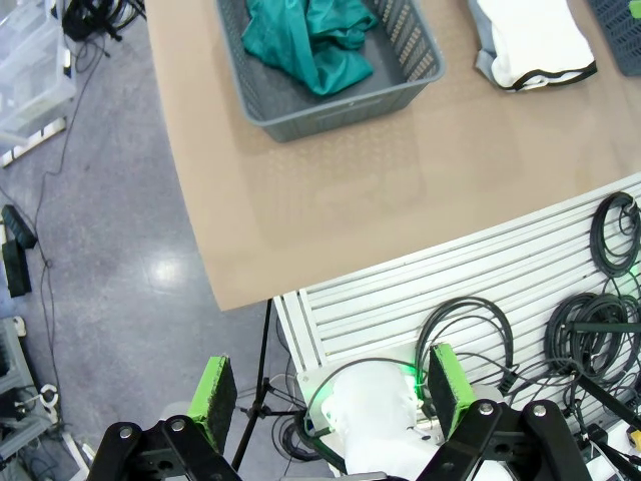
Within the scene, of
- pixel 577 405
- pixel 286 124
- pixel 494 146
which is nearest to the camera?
pixel 286 124

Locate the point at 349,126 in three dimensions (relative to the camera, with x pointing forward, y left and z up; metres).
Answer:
(0.473, -0.041, 0.156)

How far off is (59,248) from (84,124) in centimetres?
58.6

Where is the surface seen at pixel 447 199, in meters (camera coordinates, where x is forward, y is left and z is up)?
(0.475, -0.176, 0.058)

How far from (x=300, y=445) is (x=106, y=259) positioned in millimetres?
1173

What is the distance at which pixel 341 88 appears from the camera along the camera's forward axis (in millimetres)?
447

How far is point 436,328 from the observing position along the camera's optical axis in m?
0.625

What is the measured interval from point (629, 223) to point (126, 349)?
1.839 meters

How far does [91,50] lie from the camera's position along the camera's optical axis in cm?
134.0

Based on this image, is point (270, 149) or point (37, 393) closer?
point (270, 149)

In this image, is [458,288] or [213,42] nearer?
[213,42]

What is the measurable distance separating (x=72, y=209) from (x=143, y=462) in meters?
1.704

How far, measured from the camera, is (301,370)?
2.093 feet

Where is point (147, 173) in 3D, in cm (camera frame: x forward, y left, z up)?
(137.2, 71.0, 28.2)

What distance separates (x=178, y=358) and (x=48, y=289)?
2.521ft

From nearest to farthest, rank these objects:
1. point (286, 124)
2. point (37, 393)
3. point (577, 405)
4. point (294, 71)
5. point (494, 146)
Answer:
1. point (286, 124)
2. point (294, 71)
3. point (494, 146)
4. point (577, 405)
5. point (37, 393)

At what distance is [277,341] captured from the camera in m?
1.381

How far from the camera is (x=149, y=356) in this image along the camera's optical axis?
4.650 ft

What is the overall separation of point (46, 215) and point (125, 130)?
1.947 feet

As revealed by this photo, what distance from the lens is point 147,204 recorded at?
4.529ft

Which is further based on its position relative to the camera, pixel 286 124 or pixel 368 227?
pixel 368 227

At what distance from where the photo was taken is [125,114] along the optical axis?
135.8 cm

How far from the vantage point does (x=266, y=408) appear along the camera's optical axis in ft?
3.493
